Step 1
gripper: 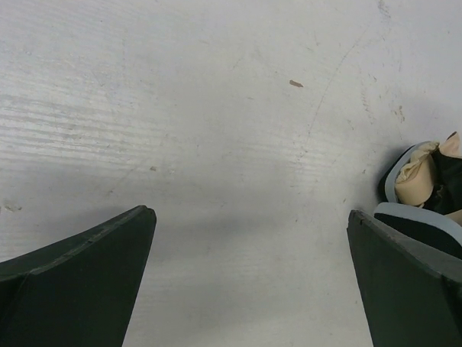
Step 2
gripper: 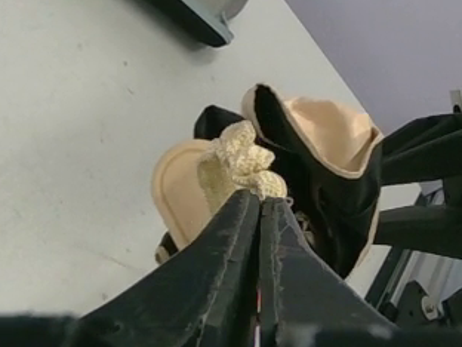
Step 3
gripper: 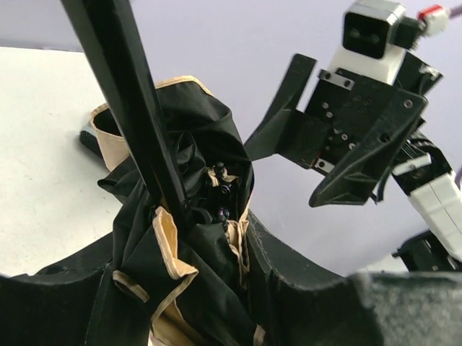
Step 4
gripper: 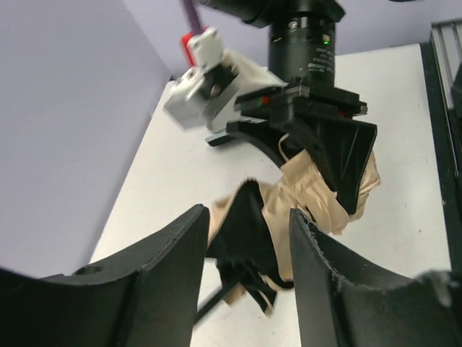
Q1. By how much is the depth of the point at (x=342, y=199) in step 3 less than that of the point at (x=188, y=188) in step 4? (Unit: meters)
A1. 0.450 metres

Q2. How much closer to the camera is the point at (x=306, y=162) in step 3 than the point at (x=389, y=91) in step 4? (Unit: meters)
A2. 0.331 metres

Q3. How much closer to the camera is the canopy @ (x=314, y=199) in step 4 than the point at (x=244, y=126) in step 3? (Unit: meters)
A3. 0.599 metres

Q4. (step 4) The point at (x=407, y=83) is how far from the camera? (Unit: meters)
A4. 0.644 metres

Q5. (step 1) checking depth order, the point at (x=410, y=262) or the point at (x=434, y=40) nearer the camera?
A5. the point at (x=410, y=262)

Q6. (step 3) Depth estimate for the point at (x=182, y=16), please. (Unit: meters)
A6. 0.788 metres

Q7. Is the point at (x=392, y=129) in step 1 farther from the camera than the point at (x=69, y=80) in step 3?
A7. no

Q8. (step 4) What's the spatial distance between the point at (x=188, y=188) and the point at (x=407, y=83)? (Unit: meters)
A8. 0.534 metres

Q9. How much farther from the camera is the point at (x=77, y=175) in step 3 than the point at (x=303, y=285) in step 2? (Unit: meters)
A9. 0.459 metres

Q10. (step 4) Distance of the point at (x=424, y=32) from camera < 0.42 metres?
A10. no

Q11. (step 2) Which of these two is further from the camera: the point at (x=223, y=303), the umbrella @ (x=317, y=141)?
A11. the umbrella @ (x=317, y=141)

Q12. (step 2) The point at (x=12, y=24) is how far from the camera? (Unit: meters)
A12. 0.531 metres

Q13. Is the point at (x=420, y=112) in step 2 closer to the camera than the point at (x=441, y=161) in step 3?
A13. no

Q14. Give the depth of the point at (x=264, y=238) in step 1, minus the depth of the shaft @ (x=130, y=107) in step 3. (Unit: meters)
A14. 0.171 metres

